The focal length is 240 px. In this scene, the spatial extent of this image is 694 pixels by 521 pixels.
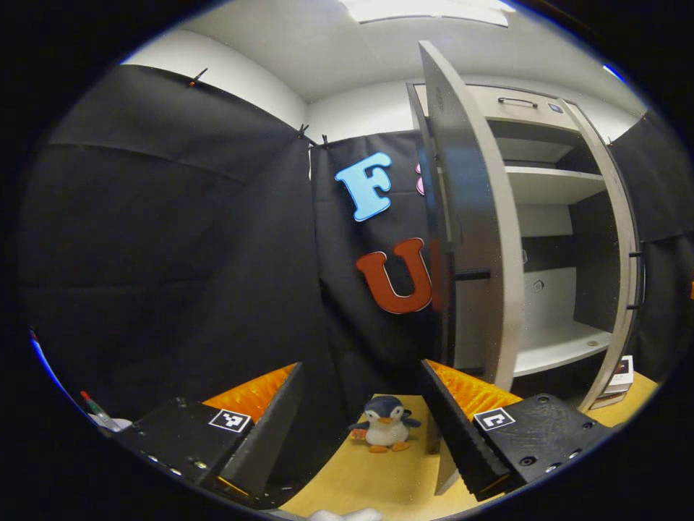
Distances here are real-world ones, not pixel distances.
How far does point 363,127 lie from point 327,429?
6.543 ft

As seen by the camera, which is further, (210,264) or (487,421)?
(210,264)

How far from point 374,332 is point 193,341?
0.741 m

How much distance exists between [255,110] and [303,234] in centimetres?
62.6

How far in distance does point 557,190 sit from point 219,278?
3.067 feet

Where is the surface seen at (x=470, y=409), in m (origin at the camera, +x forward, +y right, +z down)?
(0.076, 0.056, 0.080)

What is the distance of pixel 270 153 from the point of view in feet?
2.541

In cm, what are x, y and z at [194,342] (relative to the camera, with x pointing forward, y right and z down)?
(50.5, -42.6, 25.0)

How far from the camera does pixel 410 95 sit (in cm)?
38.4

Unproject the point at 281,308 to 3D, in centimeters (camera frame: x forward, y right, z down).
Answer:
(80.2, -23.7, 19.3)

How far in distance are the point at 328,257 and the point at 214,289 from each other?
21.16 inches

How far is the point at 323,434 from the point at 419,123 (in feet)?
4.485

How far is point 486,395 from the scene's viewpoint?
3.30 inches

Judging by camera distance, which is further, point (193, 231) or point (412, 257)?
point (412, 257)

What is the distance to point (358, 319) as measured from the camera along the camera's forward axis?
100.4cm

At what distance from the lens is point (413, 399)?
2.586 feet

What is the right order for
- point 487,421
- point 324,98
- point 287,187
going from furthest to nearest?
point 324,98 → point 287,187 → point 487,421

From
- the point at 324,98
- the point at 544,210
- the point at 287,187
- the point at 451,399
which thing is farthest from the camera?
the point at 324,98

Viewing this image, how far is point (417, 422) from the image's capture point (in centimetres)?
50.1

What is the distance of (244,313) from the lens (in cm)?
66.4

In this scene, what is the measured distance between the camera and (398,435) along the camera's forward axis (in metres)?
0.470

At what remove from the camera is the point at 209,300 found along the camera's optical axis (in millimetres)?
568

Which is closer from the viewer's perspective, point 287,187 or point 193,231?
point 193,231
